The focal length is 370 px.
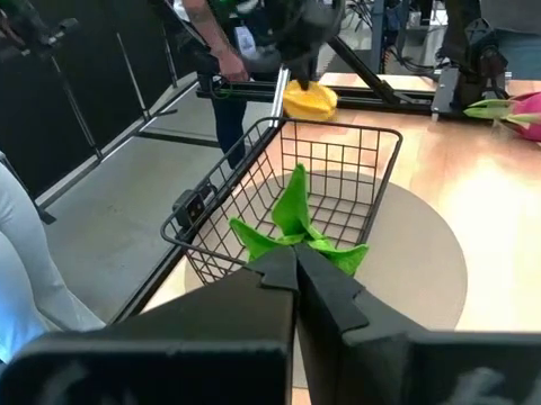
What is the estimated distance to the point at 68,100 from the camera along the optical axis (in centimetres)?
220.2

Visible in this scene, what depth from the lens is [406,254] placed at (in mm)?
499

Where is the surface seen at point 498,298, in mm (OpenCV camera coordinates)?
(267, 113, 435)

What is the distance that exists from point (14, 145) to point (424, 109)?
6.921 ft

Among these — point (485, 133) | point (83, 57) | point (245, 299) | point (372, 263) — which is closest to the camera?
point (245, 299)

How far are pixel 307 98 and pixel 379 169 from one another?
23.5 centimetres

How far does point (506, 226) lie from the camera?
51.7cm

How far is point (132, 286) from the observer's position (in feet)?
5.243

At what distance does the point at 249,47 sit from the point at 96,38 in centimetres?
224.8

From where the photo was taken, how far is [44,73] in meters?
2.017

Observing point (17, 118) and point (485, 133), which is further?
point (17, 118)

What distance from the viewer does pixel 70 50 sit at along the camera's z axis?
214.0cm

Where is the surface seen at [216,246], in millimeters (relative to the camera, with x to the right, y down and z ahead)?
(-79, 65, 528)

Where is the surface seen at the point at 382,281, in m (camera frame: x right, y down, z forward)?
(0.143, 0.101, 0.470)

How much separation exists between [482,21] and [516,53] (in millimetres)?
294

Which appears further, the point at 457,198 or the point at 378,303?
the point at 457,198

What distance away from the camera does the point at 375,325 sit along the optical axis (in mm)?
62

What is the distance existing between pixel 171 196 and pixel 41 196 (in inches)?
32.82

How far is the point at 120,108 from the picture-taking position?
261.3cm

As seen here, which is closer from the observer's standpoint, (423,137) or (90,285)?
(423,137)

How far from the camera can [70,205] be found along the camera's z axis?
2.126 m

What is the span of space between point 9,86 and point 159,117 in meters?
1.159

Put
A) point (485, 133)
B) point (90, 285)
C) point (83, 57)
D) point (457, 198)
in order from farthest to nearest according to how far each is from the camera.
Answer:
point (83, 57)
point (90, 285)
point (485, 133)
point (457, 198)
